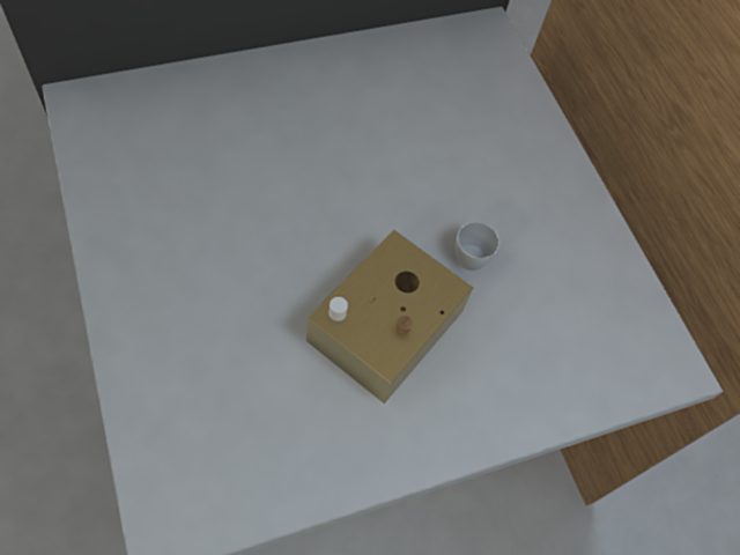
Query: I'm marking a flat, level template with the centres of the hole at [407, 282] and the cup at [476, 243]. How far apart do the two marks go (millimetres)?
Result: 128 mm
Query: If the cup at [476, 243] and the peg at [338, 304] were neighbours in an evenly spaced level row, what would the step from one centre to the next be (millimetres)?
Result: 225 mm
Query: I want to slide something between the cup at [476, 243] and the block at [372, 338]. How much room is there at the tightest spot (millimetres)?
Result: 46 mm
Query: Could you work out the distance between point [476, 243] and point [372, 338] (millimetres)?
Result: 241 mm
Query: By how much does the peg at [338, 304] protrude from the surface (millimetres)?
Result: 22 mm
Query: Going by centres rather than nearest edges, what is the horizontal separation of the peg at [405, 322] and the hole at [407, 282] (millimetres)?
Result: 62 mm
